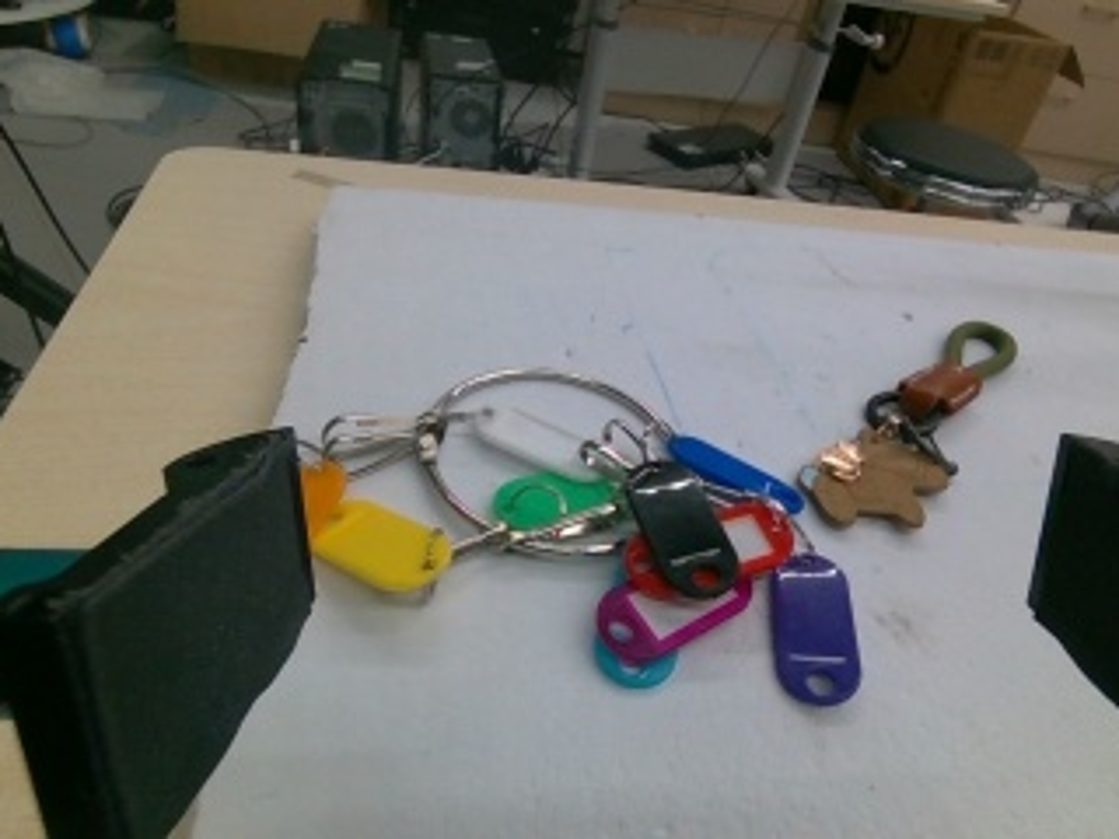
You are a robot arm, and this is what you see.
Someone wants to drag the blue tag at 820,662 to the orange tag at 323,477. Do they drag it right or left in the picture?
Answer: left
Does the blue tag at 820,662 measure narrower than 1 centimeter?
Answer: no
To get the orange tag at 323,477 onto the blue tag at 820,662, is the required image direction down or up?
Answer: down
